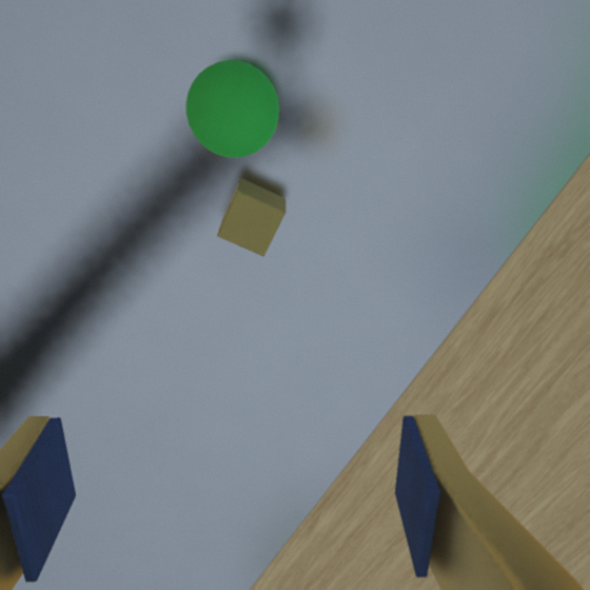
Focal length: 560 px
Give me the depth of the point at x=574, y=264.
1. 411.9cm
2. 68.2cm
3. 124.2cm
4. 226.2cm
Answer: 3. 124.2cm
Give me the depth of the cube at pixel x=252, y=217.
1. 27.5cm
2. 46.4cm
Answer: 1. 27.5cm
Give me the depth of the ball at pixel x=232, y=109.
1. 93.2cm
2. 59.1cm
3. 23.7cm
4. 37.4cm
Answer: 3. 23.7cm
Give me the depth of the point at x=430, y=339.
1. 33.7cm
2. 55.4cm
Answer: 1. 33.7cm
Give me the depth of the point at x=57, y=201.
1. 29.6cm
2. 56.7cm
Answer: 1. 29.6cm
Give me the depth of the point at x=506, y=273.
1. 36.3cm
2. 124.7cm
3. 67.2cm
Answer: 2. 124.7cm
